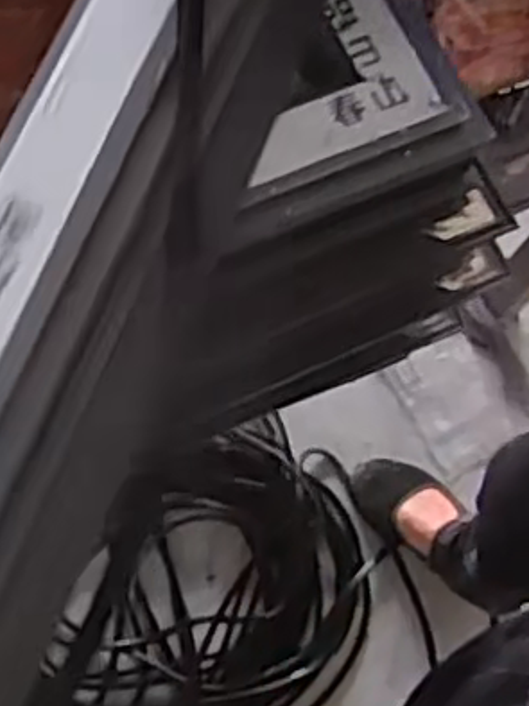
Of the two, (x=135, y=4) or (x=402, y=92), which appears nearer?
(x=135, y=4)

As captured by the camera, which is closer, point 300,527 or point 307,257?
point 307,257

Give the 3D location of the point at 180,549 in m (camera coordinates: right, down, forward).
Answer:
(-0.107, 0.244, 1.411)

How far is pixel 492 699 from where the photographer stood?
0.677 m

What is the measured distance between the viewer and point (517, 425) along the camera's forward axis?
1503mm

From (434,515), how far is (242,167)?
1.058 m

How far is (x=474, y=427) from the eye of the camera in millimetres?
1496

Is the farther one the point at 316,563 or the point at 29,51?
the point at 316,563

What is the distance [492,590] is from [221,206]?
3.017 feet

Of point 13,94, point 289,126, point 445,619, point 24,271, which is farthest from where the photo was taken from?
point 445,619

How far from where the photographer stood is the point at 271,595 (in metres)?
1.397

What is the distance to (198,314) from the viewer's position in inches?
17.96

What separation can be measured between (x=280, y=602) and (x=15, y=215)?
3.705 ft

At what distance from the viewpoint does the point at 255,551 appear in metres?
1.415

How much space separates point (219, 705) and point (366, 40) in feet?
3.429

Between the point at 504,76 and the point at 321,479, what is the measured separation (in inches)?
29.48

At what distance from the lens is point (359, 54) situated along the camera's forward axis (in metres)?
0.438

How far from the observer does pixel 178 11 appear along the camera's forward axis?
0.352 metres

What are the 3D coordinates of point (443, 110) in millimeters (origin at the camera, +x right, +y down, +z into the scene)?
(71, -96, 432)

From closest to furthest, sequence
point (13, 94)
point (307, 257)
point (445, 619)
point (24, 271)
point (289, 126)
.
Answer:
point (24, 271), point (289, 126), point (307, 257), point (13, 94), point (445, 619)

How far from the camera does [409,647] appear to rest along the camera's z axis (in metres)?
1.396

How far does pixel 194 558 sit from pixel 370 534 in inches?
8.77

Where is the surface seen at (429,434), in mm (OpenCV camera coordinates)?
(216, 105, 1491)
